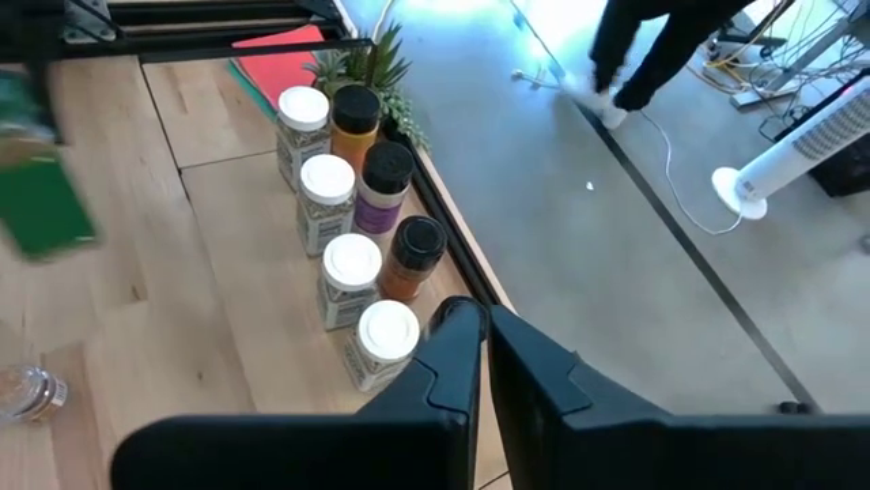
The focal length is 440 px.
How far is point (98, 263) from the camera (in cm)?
42.6
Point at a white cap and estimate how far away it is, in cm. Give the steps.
Position in the image: (388, 331)
Edge pixels: (358, 330), (419, 330)
Apparent size = 419 - 358 = 61 px
True size ≈ 4.4 cm
Depth = focal length * true size / apparent size = 440 * 4.4 / 61 = 31.7 cm
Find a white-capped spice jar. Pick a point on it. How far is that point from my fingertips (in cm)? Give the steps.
Where the fingertips would meet: pixel (486, 321), depth ≈ 10.9 cm
White-capped spice jar: pixel (303, 102), depth ≈ 40.0 cm
Forward = object depth - fingertip depth = 40.0 - 10.9 = 29.1 cm
Right of the fingertips ≈ -13.8 cm
Down from the fingertips ≈ -14.9 cm
Distance = sqrt(forward^2 + right^2 + down^2) = sqrt(29.1^2 + (-13.8)^2 + (-14.9)^2) = 35.5 cm
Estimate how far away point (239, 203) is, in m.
0.452
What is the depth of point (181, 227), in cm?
46.7
